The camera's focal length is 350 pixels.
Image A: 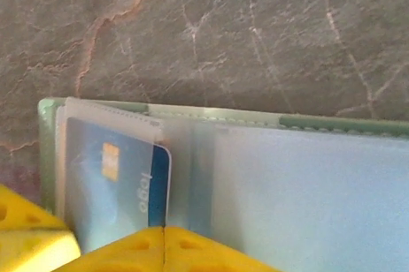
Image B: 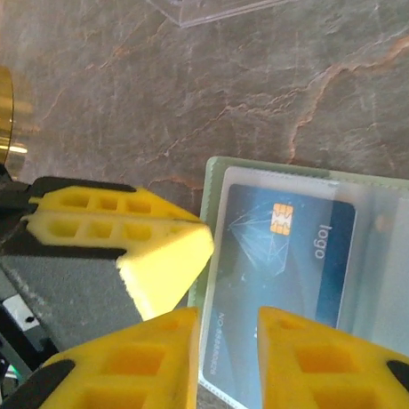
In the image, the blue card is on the right.
